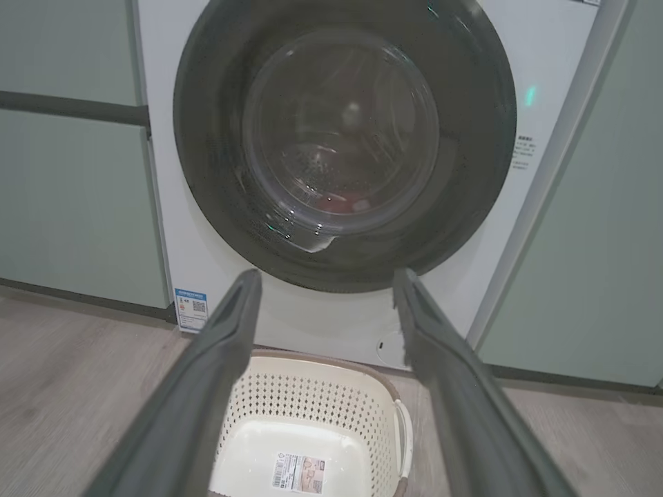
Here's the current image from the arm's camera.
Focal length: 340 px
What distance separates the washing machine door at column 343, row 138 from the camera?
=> 52.1 cm
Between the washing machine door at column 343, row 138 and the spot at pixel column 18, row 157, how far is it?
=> 58.5 cm
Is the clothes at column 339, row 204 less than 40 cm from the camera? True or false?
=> False
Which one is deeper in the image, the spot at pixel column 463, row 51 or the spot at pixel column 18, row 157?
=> The spot at pixel column 18, row 157
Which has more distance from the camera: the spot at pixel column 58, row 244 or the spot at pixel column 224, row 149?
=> The spot at pixel column 58, row 244
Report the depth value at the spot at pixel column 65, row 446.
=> 55.5 cm
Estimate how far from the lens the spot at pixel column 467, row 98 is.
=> 42.7 cm
